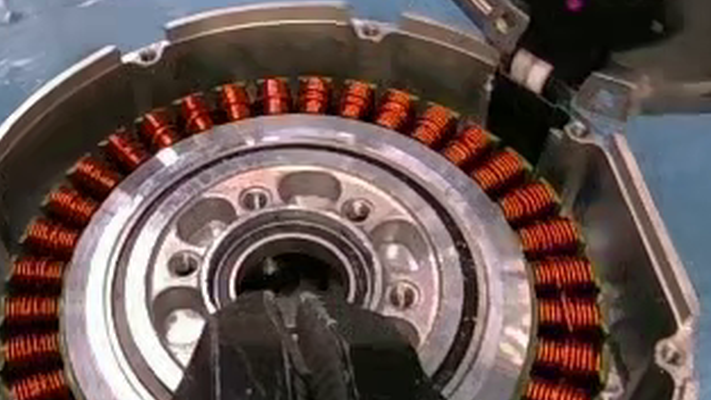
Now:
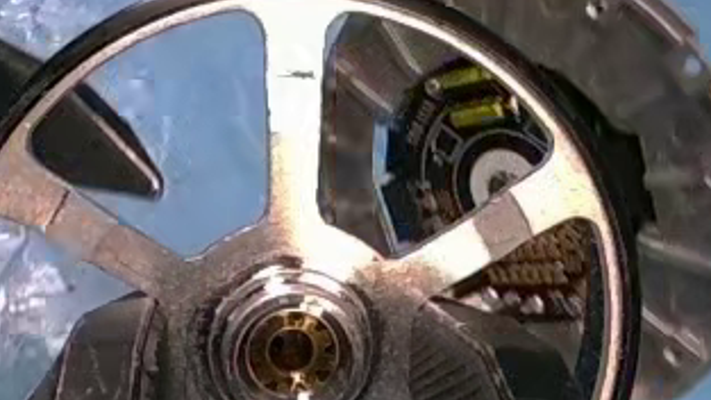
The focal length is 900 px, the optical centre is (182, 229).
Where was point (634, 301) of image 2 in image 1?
moved
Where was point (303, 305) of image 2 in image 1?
moved
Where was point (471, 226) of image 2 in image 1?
moved
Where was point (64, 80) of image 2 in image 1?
moved
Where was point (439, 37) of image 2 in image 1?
out of view
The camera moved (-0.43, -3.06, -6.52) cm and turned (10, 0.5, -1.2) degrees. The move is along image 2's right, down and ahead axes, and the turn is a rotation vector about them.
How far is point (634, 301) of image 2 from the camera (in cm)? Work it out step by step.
Match in image 1: it moved, so can't triangulate
Estimated depth ≈ 10.1 cm
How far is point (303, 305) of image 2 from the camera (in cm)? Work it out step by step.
Match in image 1: it moved, so can't triangulate
Estimated depth ≈ 9.8 cm
